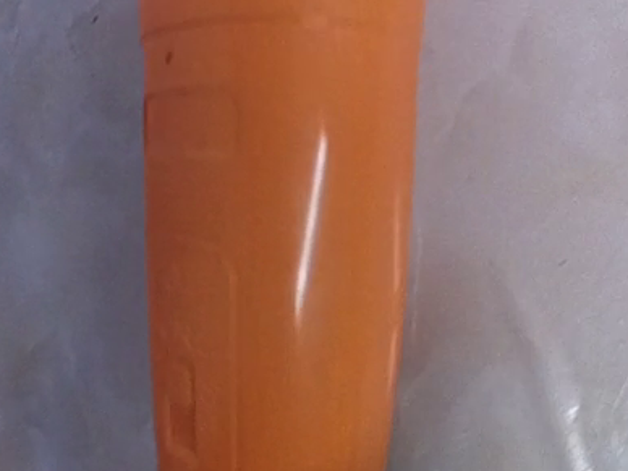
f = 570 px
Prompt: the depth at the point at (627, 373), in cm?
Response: Roughly 8.5 cm from the viewpoint.

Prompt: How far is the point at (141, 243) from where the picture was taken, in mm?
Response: It's about 104 mm away.

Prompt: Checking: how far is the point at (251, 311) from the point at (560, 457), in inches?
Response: ~2.5 in

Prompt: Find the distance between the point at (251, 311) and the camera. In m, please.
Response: Estimated at 0.064 m.

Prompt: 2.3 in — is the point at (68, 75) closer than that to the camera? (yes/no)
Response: No.

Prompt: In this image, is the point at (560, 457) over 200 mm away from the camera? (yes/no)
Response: No.

